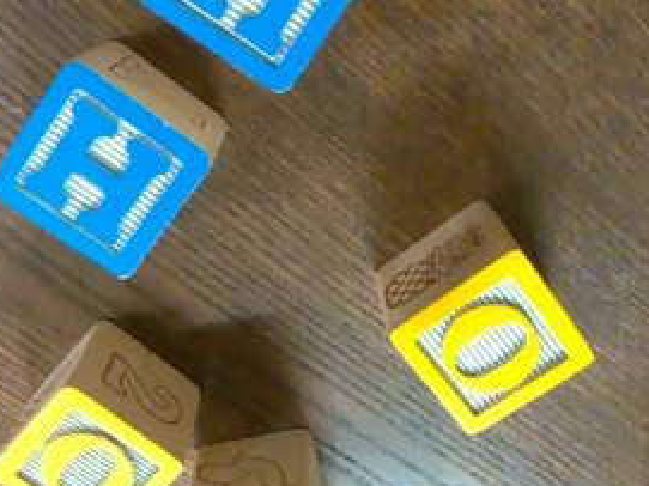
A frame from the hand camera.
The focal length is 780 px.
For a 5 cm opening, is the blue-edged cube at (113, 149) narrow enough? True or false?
true
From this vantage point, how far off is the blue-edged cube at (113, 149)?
From where the picture was taken, the blue-edged cube at (113, 149) is about 136 mm away.
